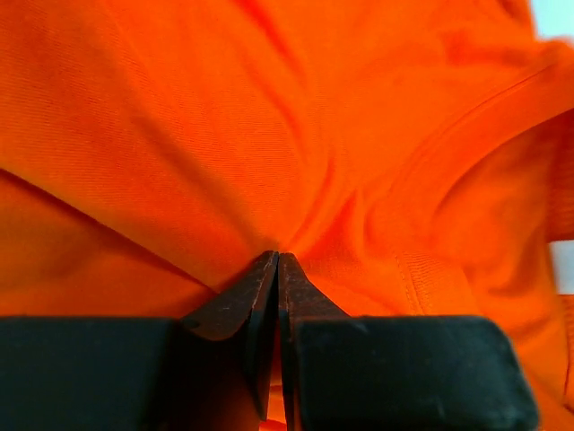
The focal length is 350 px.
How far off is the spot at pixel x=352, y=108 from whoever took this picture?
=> 15.0 centimetres
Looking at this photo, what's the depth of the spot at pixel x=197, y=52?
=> 13.0 centimetres
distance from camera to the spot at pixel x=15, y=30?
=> 10.8 centimetres
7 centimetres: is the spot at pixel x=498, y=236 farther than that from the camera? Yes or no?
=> Yes
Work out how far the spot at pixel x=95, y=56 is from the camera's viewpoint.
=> 11.5 centimetres
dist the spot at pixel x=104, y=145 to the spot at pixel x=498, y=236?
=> 17.1 centimetres
